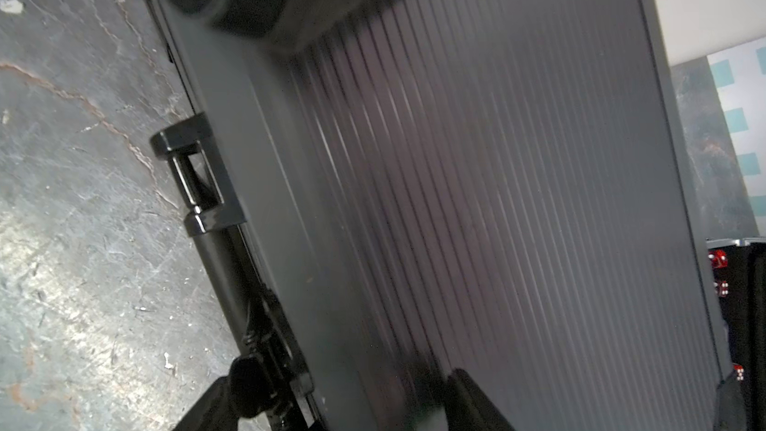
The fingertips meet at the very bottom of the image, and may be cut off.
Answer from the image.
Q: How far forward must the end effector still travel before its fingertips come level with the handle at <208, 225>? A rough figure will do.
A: Ignoring sideways offset, the handle at <208, 225> is ahead of the fingertips along the gripper's axis by 3 cm.
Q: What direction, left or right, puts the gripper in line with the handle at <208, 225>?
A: Aligning the TCP with the handle at <208, 225> requires a shift to the left.
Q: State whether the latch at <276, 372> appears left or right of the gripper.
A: To grasp the latch at <276, 372>, the jaws have to slide left.
